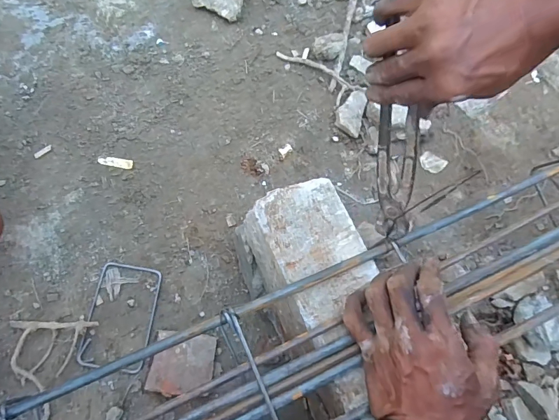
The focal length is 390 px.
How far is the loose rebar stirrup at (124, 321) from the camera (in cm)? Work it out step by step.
Edge pixels: (124, 263), (95, 368)
True size: about 15.9 cm
Size in the image = sqrt((124 - 95)^2 + (368 - 263)^2) = 109 px
Depth = focal length * true size / size in the image = 390 * 15.9 / 109 = 56.9 cm
